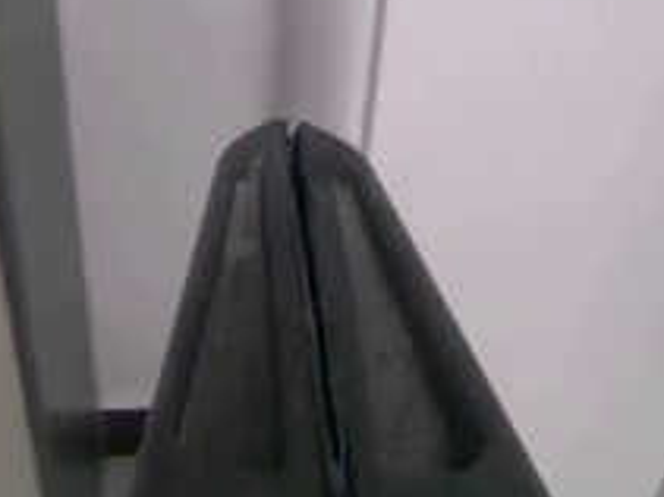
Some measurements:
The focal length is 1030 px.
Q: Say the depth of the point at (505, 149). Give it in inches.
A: 19.9
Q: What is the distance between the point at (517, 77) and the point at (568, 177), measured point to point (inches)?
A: 2.8
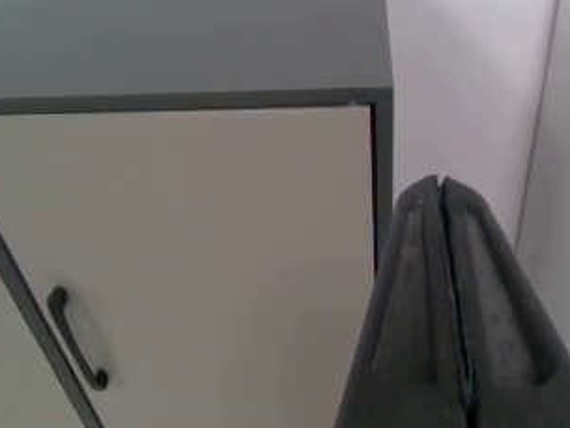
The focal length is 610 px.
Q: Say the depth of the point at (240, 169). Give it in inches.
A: 13.2
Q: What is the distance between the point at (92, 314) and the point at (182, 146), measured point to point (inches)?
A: 6.1
